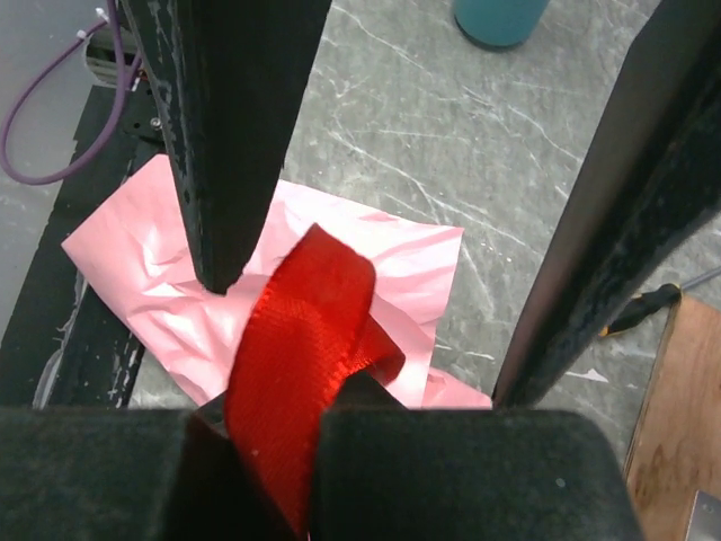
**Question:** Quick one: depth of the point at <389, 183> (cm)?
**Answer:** About 50.6 cm.

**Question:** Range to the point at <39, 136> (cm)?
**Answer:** About 46.8 cm.

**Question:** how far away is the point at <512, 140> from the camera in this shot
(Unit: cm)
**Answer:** About 53.9 cm.

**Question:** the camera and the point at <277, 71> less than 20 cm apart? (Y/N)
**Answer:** Y.

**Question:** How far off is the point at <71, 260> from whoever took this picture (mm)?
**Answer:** About 438 mm.

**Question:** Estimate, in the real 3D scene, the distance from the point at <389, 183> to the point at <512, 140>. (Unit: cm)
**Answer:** About 14.8 cm.

